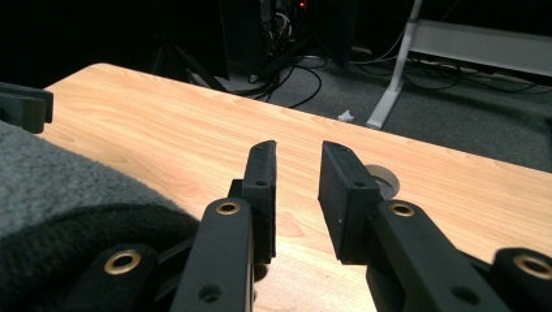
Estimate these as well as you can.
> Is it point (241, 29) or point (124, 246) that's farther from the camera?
Point (241, 29)
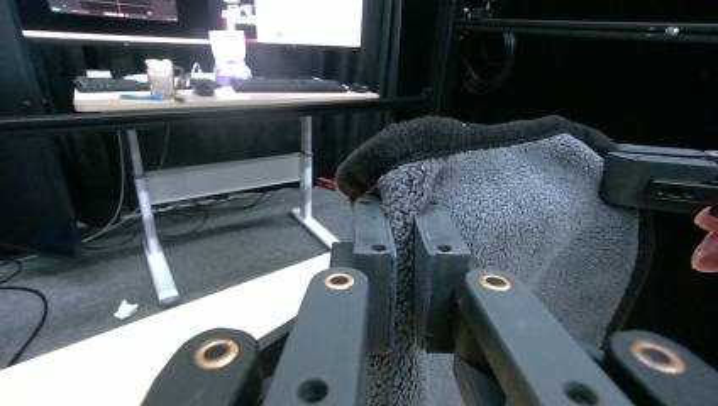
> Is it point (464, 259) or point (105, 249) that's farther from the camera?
Point (105, 249)
